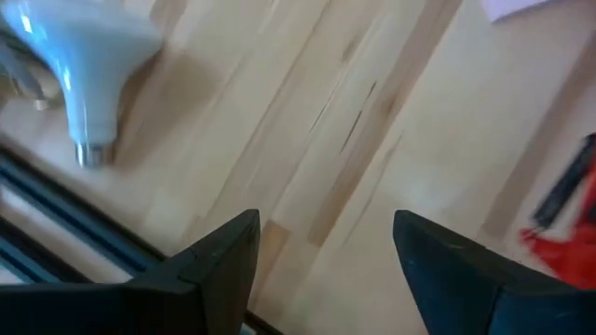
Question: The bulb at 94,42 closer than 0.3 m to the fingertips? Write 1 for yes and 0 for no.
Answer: 1

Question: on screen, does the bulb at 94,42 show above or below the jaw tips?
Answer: above

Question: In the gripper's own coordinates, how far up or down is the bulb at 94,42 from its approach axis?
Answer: 0.068 m up

